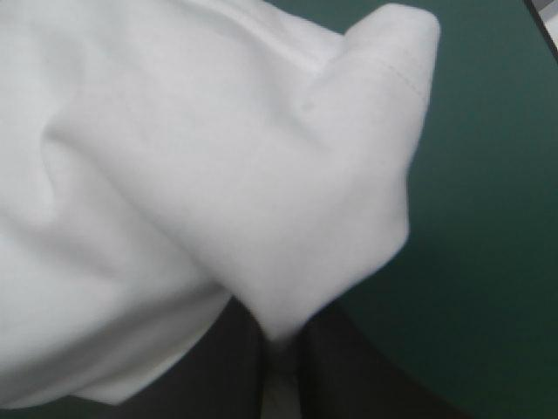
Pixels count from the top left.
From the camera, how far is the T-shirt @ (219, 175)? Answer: The T-shirt @ (219, 175) has a depth from the camera of 97 millimetres.
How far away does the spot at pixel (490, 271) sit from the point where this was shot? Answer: From where the picture was taken, the spot at pixel (490, 271) is about 171 millimetres away.
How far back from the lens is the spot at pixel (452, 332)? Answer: Seen from the camera, the spot at pixel (452, 332) lies at a depth of 174 millimetres.
